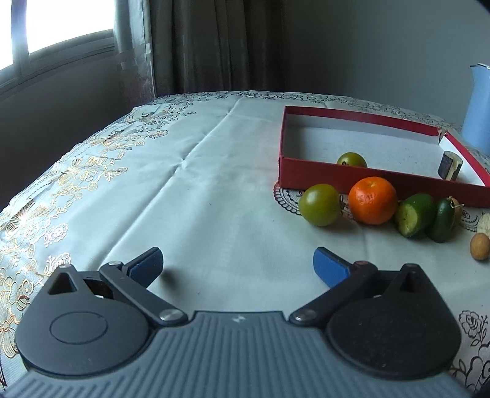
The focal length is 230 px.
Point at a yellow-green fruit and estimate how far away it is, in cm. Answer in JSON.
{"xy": [318, 205], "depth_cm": 16.8}
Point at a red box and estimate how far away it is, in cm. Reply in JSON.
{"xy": [405, 151], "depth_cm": 28.3}
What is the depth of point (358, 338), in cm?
4.5
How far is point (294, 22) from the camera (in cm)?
98.0
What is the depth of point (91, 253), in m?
0.163
